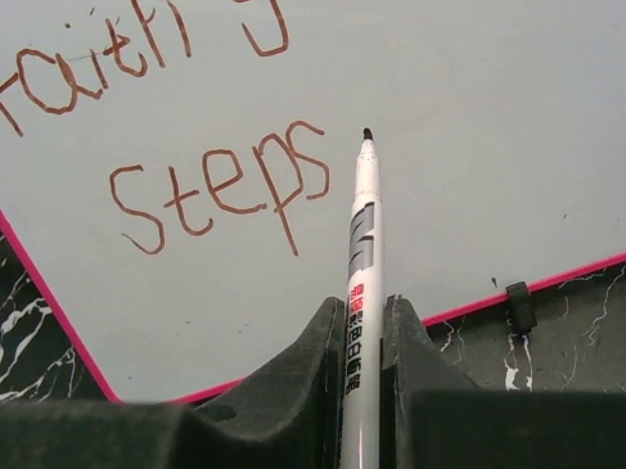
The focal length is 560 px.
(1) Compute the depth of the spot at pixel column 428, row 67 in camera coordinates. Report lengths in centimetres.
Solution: around 31.3 centimeters
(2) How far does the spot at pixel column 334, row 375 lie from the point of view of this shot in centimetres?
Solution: around 10.9 centimeters
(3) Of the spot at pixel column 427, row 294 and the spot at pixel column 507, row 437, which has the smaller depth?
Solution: the spot at pixel column 507, row 437
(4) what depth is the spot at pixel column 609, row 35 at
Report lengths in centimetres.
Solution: around 29.7 centimeters
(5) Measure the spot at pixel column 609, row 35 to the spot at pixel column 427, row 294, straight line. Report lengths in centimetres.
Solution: around 19.0 centimeters
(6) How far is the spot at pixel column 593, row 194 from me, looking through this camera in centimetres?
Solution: around 32.7 centimeters
